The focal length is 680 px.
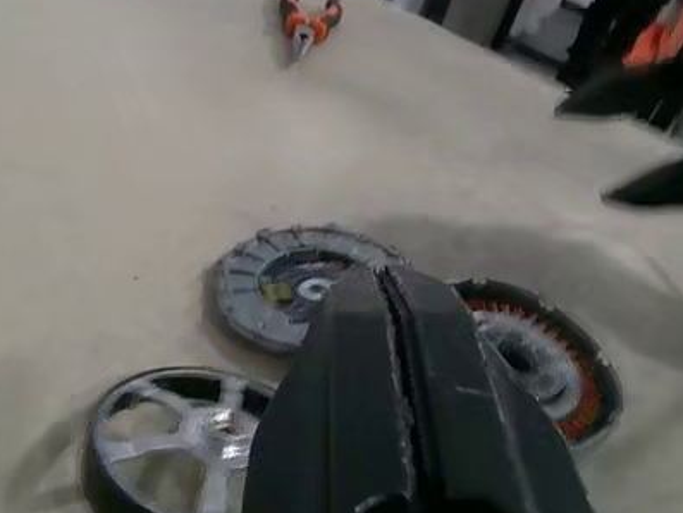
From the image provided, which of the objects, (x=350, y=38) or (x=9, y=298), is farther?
(x=350, y=38)

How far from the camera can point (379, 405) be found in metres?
0.067

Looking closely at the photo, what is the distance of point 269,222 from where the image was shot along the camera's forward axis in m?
0.337

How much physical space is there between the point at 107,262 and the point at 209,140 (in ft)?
0.401

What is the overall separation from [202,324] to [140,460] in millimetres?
74

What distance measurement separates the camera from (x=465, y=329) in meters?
0.078

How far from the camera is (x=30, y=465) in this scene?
204 millimetres

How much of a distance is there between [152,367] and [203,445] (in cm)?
5.0

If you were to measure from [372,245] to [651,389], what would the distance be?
0.150 meters

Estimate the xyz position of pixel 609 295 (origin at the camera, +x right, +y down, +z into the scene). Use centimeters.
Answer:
(14.9, 2.1, 38.0)

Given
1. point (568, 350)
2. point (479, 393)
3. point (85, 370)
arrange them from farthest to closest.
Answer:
point (568, 350) > point (85, 370) > point (479, 393)

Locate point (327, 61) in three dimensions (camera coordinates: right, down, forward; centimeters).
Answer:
(-1.1, -15.4, 52.2)

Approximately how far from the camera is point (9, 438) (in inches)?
8.25

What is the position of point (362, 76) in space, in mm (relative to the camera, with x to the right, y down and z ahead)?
(16, -140, 518)

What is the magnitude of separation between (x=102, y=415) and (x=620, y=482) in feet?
0.657

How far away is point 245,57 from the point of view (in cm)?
48.5

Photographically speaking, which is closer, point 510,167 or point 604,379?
point 604,379

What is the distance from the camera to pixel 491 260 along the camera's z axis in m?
0.372

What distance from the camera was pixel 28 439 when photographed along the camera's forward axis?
21.1 cm

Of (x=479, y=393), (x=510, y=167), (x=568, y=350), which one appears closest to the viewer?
(x=479, y=393)

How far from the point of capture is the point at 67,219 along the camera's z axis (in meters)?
0.297

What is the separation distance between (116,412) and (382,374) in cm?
17.0

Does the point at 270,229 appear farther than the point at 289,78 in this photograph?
No
